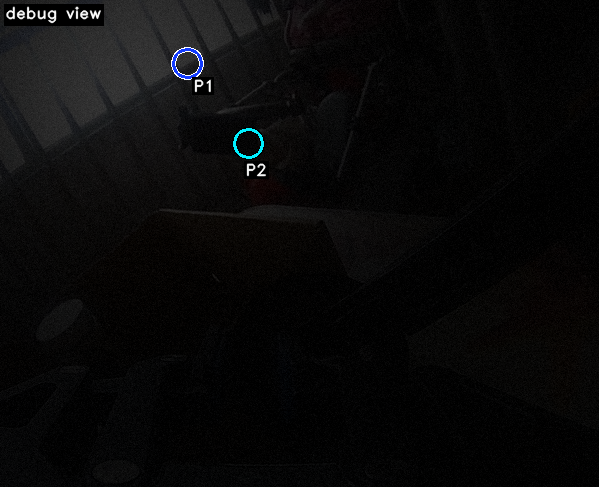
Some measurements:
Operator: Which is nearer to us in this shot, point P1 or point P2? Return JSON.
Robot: {"result": "point P2"}
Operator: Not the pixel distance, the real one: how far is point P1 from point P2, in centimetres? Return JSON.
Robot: {"result_cm": 69.1}
